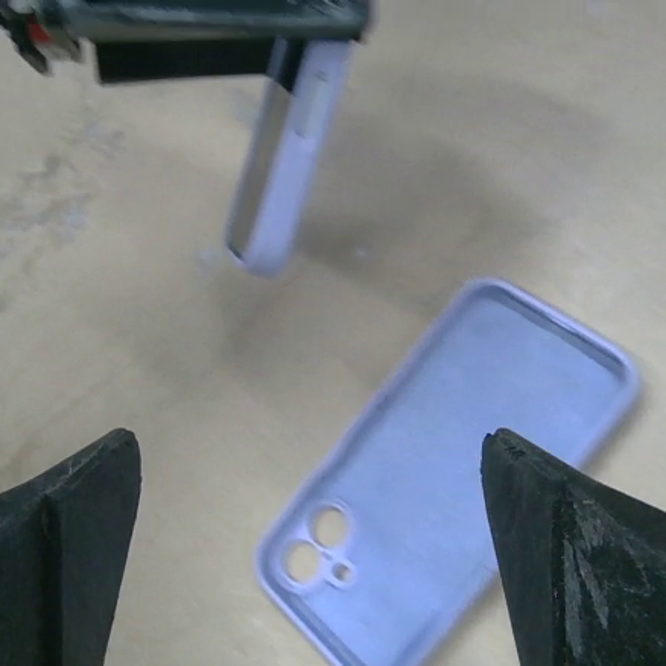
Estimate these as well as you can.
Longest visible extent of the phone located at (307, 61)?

0.067m

